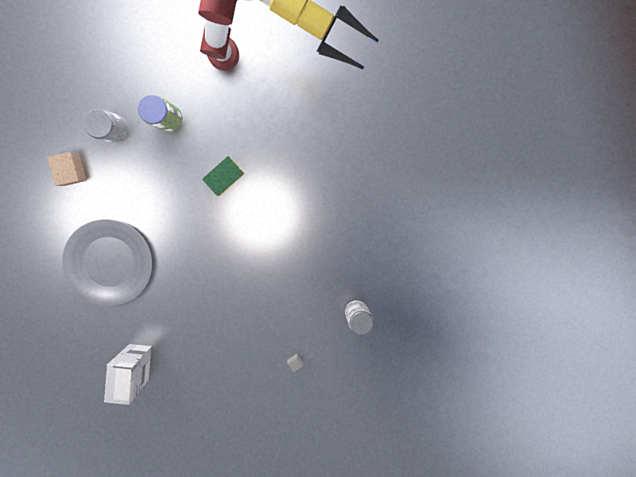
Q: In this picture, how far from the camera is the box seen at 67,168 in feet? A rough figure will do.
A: 4 feet.
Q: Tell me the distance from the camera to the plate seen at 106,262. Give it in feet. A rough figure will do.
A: 4 feet.
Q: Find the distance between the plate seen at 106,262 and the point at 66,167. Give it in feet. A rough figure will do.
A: 1 foot.
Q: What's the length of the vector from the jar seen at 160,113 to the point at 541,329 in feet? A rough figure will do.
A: 4 feet.
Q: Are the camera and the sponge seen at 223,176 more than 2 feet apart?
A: Yes.
